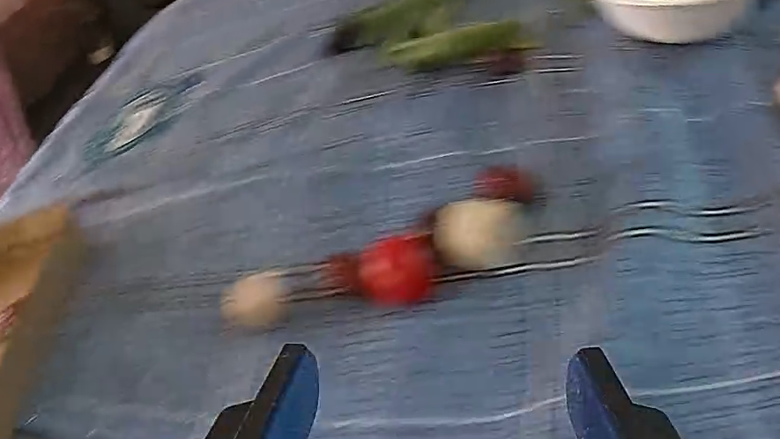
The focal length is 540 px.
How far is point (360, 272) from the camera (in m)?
0.249
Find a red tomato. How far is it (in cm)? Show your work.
Pixel: (396, 266)
Endpoints: (360, 269), (433, 269)
Size in the image = 433 − 360 = 73 px
Real size ≈ 3.4 cm
Depth = focal length × real size / size in the image = 540 × 3.4 / 73 = 25.2 cm
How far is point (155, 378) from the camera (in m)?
0.251
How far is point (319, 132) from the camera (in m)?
0.359
